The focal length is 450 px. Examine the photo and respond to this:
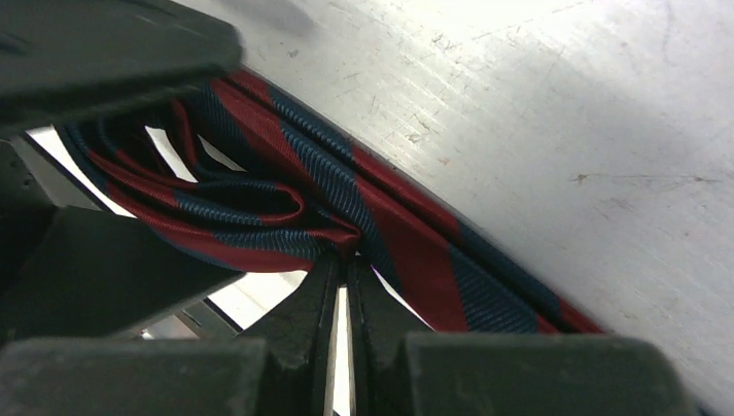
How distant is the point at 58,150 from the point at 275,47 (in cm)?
30.6

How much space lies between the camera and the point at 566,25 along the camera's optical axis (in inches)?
2.74

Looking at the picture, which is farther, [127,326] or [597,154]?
[127,326]

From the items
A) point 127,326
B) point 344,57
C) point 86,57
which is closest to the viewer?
point 86,57

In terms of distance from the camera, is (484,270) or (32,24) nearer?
(32,24)

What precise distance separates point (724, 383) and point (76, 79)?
0.139 metres

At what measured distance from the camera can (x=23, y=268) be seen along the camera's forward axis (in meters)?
0.152

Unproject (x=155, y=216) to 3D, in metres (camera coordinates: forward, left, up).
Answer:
(0.140, 0.067, -0.003)

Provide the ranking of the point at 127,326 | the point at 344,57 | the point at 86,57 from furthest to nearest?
1. the point at 127,326
2. the point at 344,57
3. the point at 86,57

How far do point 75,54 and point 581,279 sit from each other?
0.363 ft

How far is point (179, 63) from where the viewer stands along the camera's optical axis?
8.0 cm

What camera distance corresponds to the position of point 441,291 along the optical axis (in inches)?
4.72

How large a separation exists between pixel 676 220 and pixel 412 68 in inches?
2.20

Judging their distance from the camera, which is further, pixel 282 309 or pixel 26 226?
pixel 26 226

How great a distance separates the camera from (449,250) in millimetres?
112

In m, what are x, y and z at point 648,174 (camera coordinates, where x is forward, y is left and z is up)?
(0.077, -0.048, 0.006)

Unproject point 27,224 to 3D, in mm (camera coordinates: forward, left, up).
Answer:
(152, 120, -6)

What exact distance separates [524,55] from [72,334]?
15.4 cm

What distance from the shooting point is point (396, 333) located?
3.25 inches

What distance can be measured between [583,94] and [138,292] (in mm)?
146

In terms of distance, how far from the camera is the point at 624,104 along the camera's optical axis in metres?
0.072

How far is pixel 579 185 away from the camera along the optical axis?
8.7 cm

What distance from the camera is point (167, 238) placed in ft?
0.472
